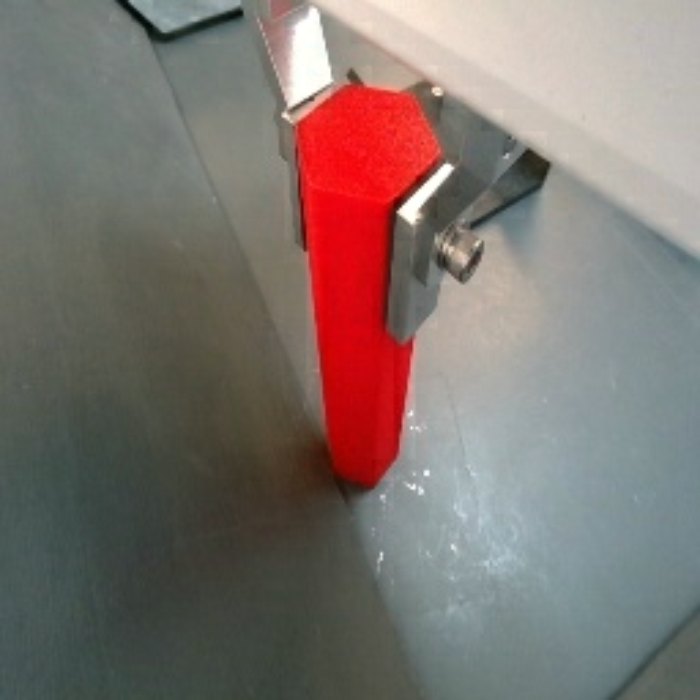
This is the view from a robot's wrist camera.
is pixel column 179, row 69 behind pixel column 102, row 613 depth-wise
Return a boolean. true
is pixel column 488, row 86 behind pixel column 61, row 173 depth-wise
Return a boolean. false
Along the viewing direction, how far away is pixel column 436, row 468? Use m. Digits only. 0.237
If I drew a straight line from pixel column 179, row 69 to pixel column 102, row 613, how long would it be? Use m. Digits only. 0.364
